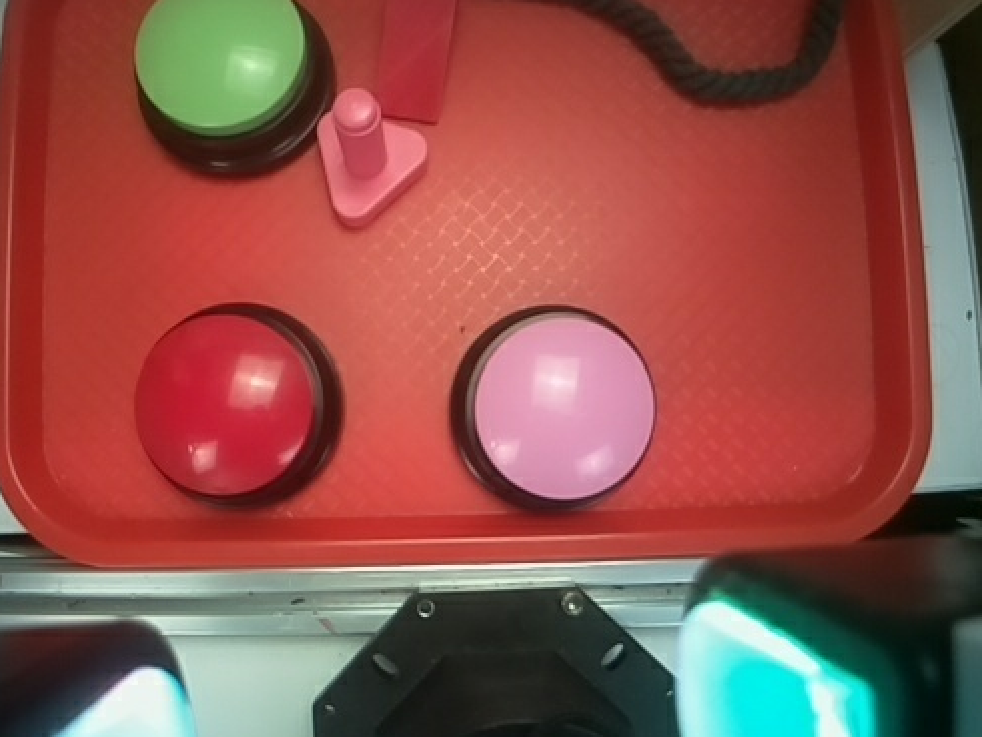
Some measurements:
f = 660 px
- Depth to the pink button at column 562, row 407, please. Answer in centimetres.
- Maybe 25.7 cm.
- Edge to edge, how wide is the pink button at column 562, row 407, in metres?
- The pink button at column 562, row 407: about 0.073 m.
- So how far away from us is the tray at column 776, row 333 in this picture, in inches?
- The camera is 11.6 in from the tray at column 776, row 333.
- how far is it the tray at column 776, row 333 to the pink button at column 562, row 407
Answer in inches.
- About 4.6 in, straight-line.
